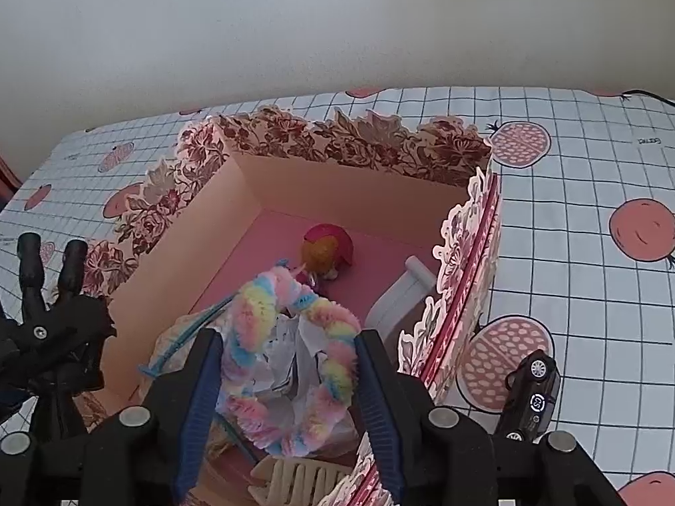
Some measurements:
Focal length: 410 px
Prompt: If each half of the frame held a separate inventory, which half's inventory, left or right, would contain the toy car?
Response: right

Prompt: Swinging the camera to the right, is the toy car lost from view later or earlier than the middle of the current shot?
Response: later

